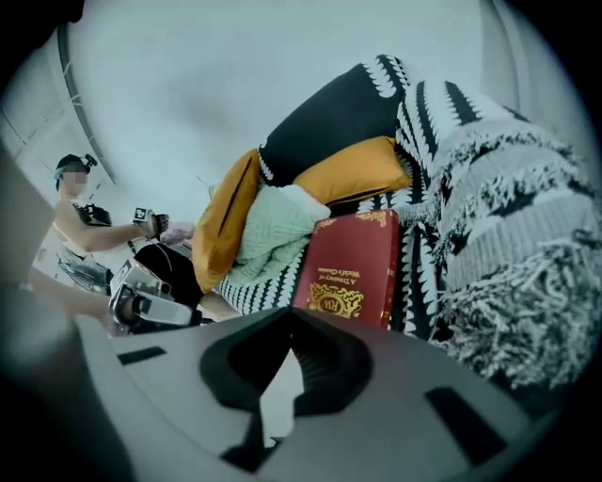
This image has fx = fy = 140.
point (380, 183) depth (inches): 10
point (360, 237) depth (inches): 9
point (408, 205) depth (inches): 9
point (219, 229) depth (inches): 13
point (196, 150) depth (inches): 27
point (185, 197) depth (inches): 48
